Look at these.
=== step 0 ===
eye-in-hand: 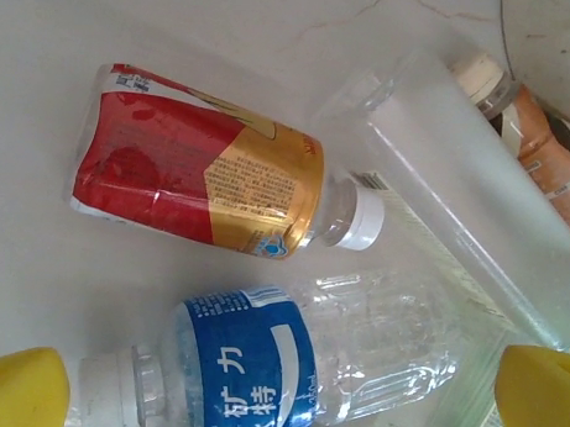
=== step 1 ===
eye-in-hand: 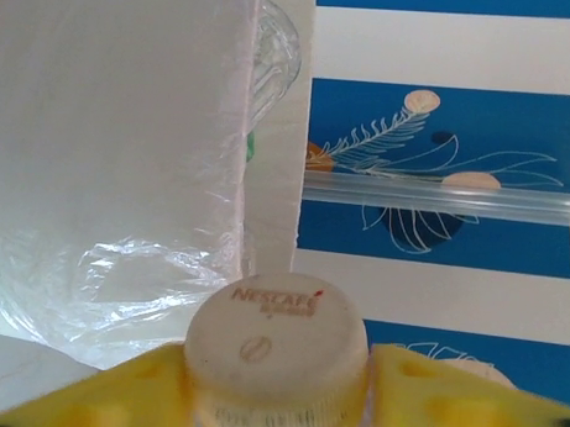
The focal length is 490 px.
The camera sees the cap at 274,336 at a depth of 8.7 cm.
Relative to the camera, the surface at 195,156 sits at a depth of 13.2 cm.
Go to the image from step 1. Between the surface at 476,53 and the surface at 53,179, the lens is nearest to the surface at 53,179.
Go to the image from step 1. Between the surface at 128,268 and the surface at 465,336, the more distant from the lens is the surface at 465,336.
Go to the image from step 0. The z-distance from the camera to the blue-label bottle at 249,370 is 18.4 cm.
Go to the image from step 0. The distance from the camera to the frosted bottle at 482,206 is 22.5 cm.
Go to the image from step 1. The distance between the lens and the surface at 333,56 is 62.7 cm.
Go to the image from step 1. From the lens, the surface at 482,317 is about 81.1 cm away.
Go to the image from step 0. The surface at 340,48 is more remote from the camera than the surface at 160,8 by 3.4 cm.
